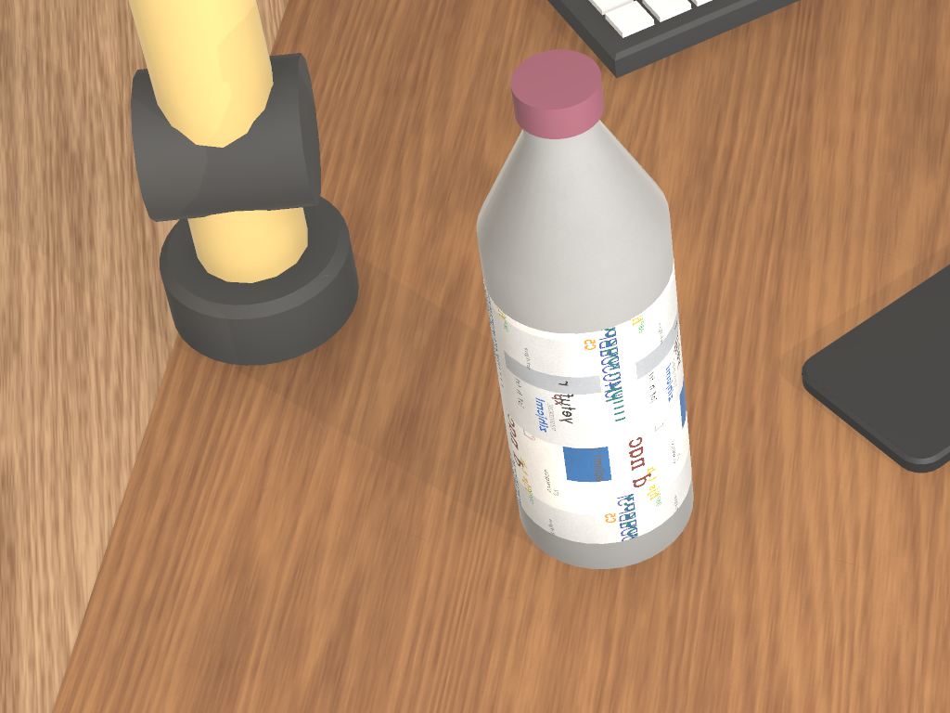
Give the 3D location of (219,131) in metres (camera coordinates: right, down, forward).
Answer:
(-0.097, -0.086, 1.073)

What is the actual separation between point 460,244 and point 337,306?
0.229 feet

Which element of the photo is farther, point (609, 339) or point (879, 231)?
point (879, 231)

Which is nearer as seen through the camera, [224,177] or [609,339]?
[609,339]

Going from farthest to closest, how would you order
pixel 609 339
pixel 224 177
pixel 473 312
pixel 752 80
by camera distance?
pixel 752 80
pixel 473 312
pixel 224 177
pixel 609 339

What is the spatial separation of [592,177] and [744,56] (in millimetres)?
330

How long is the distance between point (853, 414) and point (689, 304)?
9.6 cm

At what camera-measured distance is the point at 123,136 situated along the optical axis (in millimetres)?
1260

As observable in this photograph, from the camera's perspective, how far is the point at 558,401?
992 mm

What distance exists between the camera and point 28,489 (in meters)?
1.119

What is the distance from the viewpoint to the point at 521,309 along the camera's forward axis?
0.966m

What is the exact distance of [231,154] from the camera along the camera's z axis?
42.52 inches

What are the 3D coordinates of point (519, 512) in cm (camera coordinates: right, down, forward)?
(1.7, 6.0, 108.1)

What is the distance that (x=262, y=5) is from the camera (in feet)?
4.310

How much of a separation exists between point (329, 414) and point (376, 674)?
134mm

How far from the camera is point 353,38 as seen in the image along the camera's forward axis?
4.228ft

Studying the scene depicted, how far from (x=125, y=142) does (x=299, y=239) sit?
155 mm

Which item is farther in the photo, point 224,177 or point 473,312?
point 473,312

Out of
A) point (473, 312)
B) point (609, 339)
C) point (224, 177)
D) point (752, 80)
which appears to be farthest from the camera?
point (752, 80)

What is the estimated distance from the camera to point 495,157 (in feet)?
4.010

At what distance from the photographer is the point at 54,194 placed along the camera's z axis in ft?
4.063

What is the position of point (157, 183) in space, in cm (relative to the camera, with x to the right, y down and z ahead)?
(-12.3, -6.7, 108.6)

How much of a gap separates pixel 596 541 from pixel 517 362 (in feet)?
0.301
